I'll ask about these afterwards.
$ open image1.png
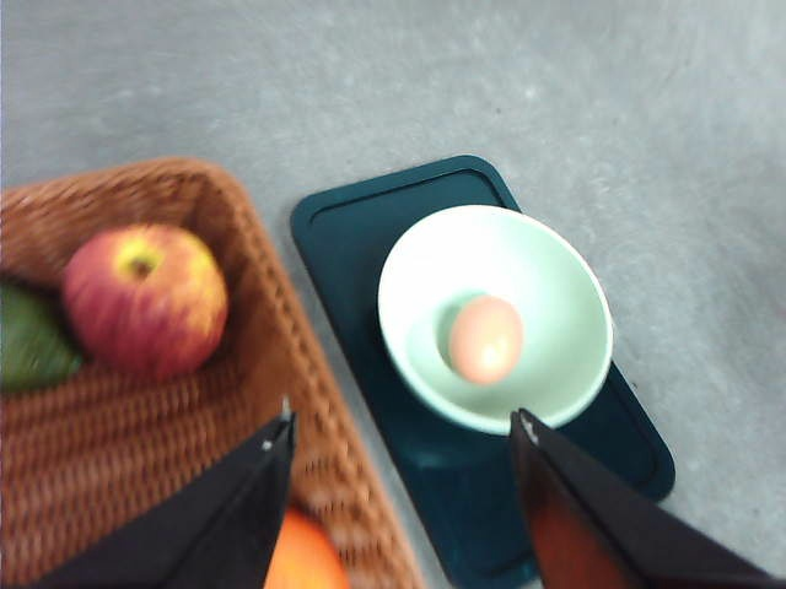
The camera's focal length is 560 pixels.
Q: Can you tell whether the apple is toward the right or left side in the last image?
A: left
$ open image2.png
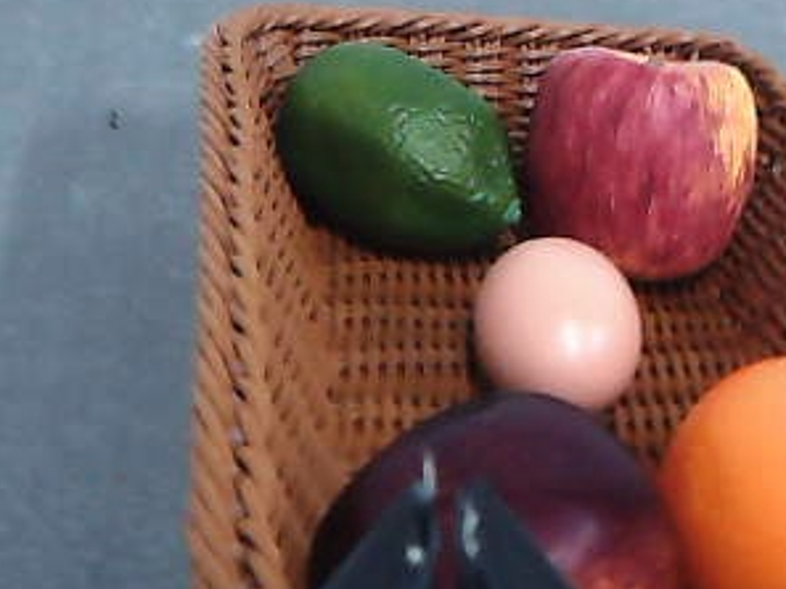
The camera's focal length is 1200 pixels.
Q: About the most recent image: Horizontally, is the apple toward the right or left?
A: right
